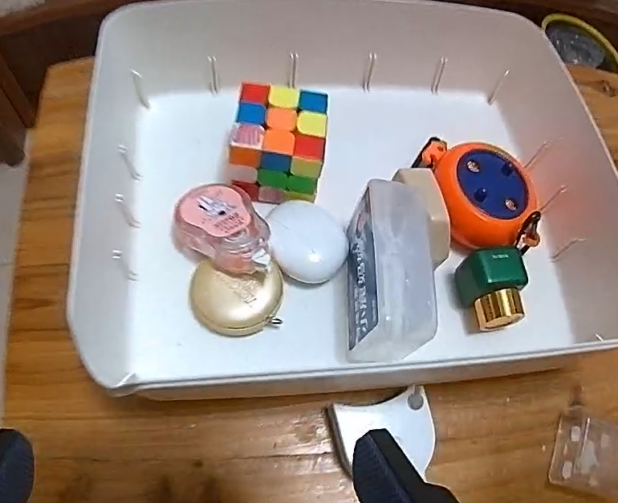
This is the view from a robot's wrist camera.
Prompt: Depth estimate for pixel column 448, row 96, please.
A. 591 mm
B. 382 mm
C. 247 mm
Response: B.

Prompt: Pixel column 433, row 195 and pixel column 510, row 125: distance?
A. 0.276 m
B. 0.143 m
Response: B.

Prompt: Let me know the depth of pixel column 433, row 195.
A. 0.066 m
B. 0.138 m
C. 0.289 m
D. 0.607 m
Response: C.

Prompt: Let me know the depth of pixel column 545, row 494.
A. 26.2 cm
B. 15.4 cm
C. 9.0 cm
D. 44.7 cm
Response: A.

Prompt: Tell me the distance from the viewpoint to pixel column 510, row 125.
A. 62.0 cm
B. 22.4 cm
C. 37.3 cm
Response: C.

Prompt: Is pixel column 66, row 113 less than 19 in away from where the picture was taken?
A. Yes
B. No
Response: A.

